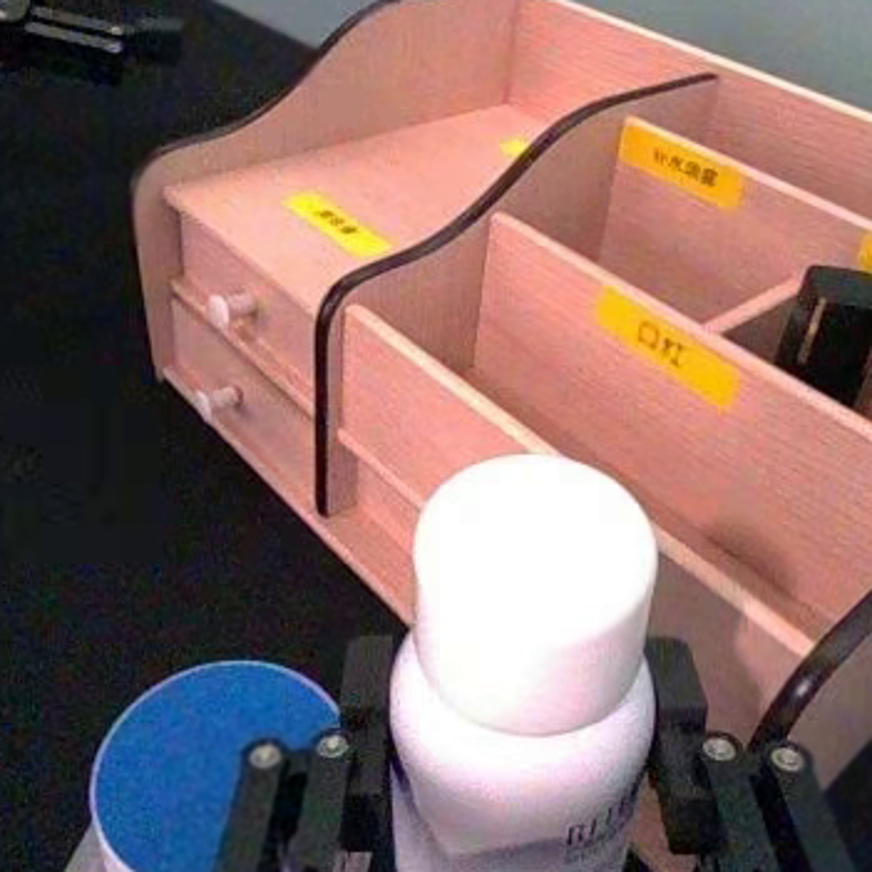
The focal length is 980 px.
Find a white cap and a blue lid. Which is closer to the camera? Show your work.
White cap: pixel (532, 545), depth ≈ 12.8 cm
Blue lid: pixel (167, 761), depth ≈ 20.4 cm
Depths: 12.8 < 20.4
Closer: white cap
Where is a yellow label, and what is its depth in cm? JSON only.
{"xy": [642, 329], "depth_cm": 27.6}
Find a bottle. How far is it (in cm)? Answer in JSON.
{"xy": [520, 676], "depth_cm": 12.3}
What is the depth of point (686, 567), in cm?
21.3
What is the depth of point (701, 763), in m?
0.136
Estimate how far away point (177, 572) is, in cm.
31.7
